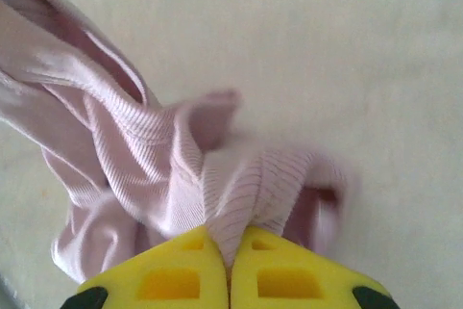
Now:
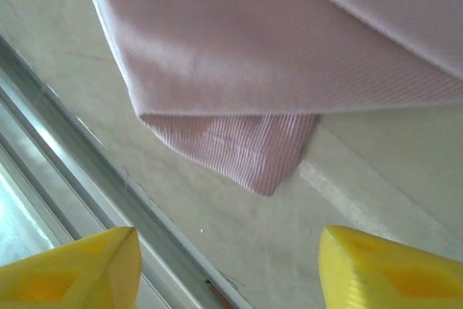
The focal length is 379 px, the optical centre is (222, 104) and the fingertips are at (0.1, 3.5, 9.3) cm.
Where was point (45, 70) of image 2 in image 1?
[26, 293]
